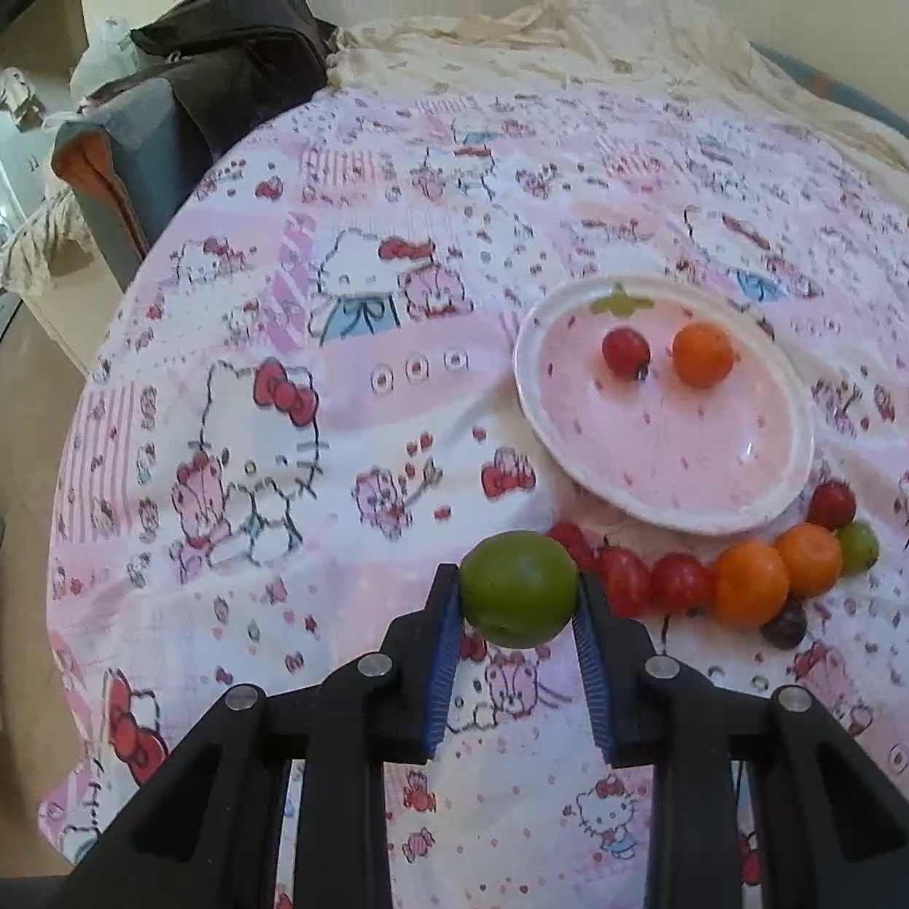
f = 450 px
Which side of centre, right or left, is the only one the part of the Hello Kitty cloth at x=300, y=426 is present in?
left
If you stood in front of the camera, facing it, which way, right or left, would you turn your head to look straight at the Hello Kitty cloth at x=300, y=426?
right
